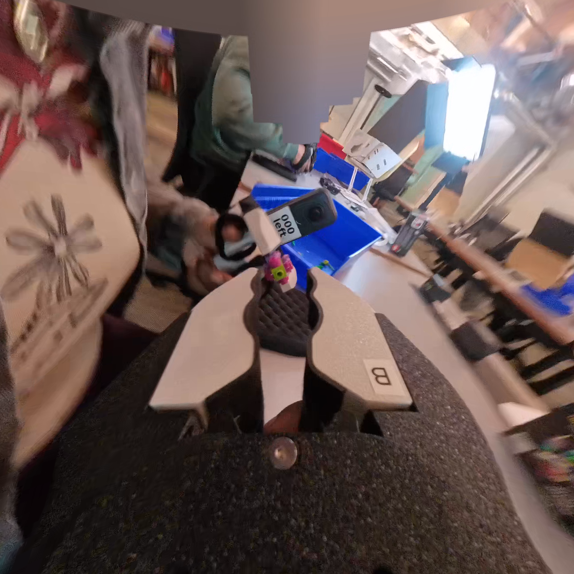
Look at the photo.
Which one is less deep in the scene, the white table seen at [372, 279] or the green sleeve seen at [230, 124]? Tell me briefly.
=> The white table is in front.
What's the z-distance of the build seen at [276, 270] from the camera? Tell me briefly.
=> 0.156m, roughly.
Depth estimate for the blue bin seen at [335, 245], please. Tell me briefly.
=> Roughly 0.650m.
Which of the point at [453, 46] and the point at [235, 336] is at the front, depth-wise? Tell me briefly.
=> The point at [235, 336] is closest.
Need depth of the point at [38, 201] from the camera. Tell me briefly.
=> Looks like 0.139m.
